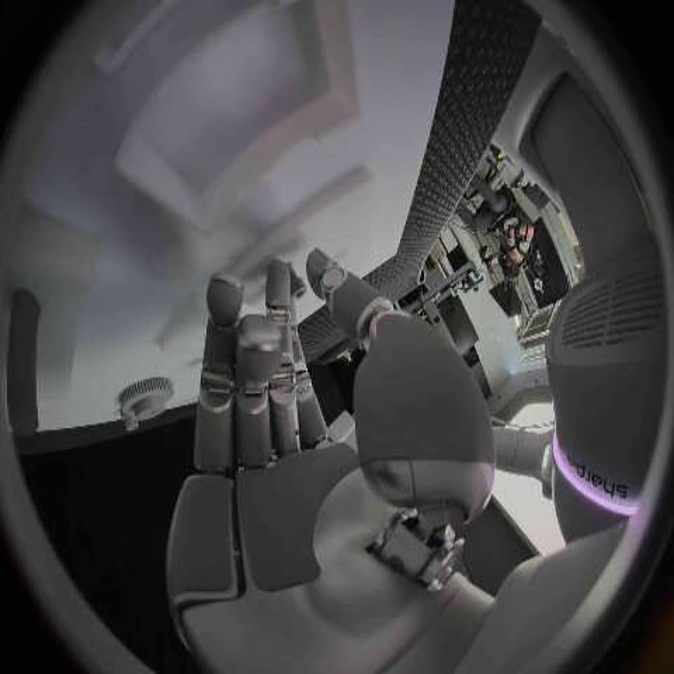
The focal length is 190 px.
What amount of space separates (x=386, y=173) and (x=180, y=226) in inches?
4.89

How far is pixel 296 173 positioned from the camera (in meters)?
0.08

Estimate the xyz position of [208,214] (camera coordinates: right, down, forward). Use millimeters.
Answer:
(-56, -44, 68)

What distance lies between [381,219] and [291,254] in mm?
87

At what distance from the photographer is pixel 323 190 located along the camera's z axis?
0.309 ft

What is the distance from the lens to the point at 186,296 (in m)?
0.10

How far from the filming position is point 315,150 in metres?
0.07

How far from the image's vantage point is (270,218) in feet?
0.30

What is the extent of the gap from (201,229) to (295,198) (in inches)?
1.97

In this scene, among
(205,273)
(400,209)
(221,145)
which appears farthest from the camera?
(400,209)

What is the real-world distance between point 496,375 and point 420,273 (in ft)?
12.51

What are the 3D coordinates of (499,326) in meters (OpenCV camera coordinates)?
(3.121, -0.134, 2.689)

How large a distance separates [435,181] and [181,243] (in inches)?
8.28

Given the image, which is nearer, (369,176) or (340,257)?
(369,176)

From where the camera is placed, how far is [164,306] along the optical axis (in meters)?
0.09

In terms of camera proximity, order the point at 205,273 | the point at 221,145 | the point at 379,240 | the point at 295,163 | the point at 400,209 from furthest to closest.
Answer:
the point at 379,240, the point at 400,209, the point at 205,273, the point at 295,163, the point at 221,145

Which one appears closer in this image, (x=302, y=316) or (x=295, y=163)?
(x=295, y=163)

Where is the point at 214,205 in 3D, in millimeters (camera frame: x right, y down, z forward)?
(-52, -46, 66)

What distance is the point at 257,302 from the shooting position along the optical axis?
15.4 centimetres

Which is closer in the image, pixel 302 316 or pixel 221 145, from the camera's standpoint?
pixel 221 145

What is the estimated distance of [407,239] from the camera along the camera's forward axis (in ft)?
0.78

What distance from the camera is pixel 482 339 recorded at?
2.90 meters

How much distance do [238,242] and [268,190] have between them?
0.100 ft
